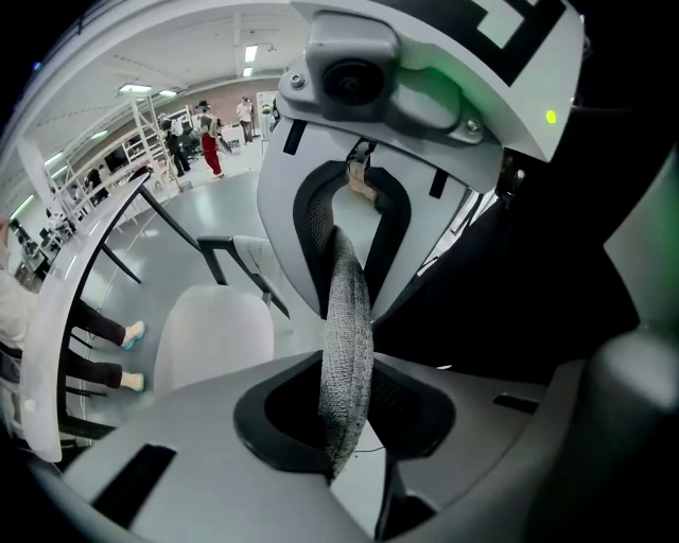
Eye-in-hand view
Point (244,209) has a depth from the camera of 5.2 feet.
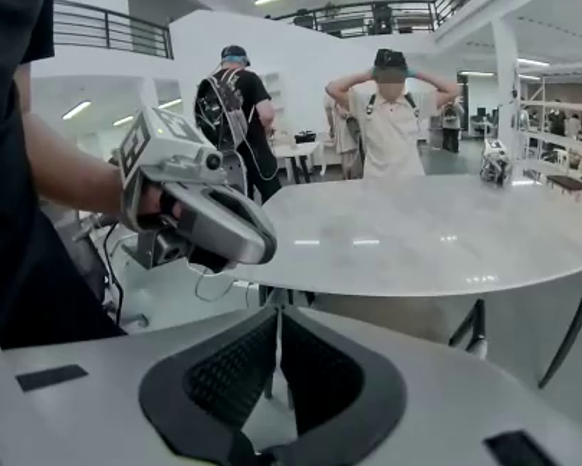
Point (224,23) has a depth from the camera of 8.8 feet.
